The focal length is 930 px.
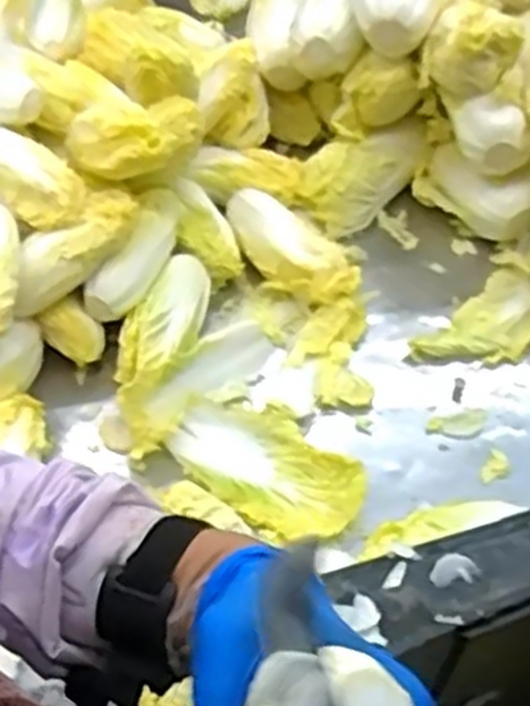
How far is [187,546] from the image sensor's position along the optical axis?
15.27 inches

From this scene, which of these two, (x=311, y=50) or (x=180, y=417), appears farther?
(x=311, y=50)

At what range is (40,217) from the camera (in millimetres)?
780

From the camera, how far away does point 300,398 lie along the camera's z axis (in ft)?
2.647

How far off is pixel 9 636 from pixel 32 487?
2.68 inches

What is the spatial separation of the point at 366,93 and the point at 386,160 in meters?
0.070

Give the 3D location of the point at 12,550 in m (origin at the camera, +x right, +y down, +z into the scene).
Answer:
(-0.109, 0.085, 0.387)

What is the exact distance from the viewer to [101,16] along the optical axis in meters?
0.911

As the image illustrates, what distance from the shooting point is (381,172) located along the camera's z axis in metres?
0.950

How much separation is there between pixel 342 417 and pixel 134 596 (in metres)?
0.435

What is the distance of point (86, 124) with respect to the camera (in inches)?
31.87

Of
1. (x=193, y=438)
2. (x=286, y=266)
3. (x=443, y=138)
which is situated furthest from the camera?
(x=443, y=138)

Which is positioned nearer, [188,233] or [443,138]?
[188,233]

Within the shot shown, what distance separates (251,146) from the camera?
0.953 m

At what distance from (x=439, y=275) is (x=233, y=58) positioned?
283 mm

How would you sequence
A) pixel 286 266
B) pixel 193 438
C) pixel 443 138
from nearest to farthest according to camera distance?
pixel 193 438, pixel 286 266, pixel 443 138

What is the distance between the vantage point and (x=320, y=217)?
3.064 feet

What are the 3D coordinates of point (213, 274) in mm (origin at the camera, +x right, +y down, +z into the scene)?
(-48, -70, 863)

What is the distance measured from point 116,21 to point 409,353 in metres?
0.417

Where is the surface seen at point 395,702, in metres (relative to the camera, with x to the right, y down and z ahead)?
(0.038, 0.100, 0.261)

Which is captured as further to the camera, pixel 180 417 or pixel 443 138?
pixel 443 138

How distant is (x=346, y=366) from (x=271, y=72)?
0.347 meters

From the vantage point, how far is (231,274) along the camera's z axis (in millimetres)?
864
